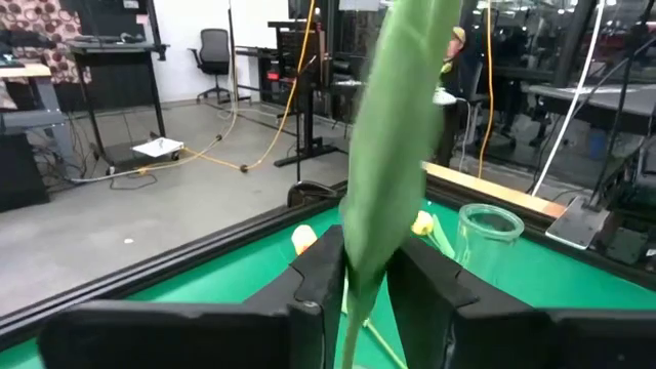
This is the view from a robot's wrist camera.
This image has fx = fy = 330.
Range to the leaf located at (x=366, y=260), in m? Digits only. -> 0.08
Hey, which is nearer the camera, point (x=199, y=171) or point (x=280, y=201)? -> point (x=280, y=201)
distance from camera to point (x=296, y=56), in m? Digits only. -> 2.19
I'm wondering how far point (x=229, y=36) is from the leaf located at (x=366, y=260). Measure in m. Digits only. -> 5.06
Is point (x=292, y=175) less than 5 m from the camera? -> Yes.
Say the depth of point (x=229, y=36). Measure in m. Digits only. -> 4.48
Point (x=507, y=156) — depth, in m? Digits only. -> 2.88
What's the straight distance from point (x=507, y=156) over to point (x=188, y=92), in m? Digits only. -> 4.18
